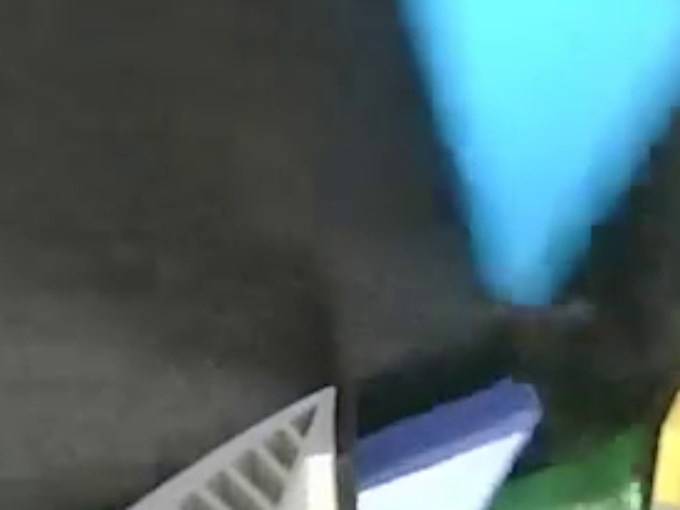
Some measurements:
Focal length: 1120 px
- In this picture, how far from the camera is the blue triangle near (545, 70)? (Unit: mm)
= 104
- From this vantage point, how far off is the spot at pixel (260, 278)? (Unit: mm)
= 115
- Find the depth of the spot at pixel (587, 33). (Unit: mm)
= 101
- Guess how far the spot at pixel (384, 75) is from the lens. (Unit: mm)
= 106
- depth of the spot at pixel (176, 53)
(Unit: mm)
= 104
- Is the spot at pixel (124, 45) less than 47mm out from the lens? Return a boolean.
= False
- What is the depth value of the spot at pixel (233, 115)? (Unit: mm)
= 107
